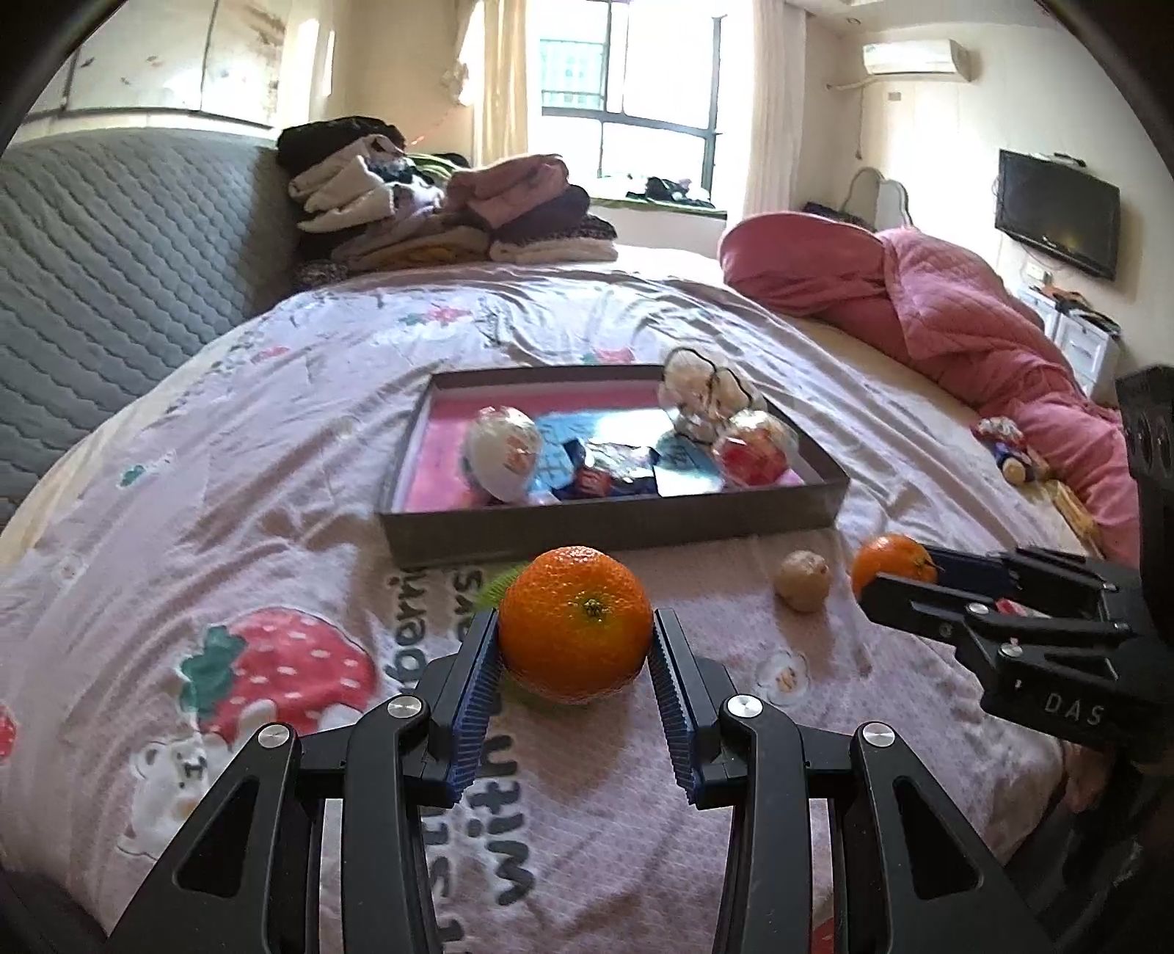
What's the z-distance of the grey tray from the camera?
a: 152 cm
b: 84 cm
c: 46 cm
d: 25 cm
d
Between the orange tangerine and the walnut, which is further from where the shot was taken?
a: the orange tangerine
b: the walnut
b
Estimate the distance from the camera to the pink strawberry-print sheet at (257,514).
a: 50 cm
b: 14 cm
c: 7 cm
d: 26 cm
d
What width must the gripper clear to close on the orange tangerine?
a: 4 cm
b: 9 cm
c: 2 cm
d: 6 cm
a
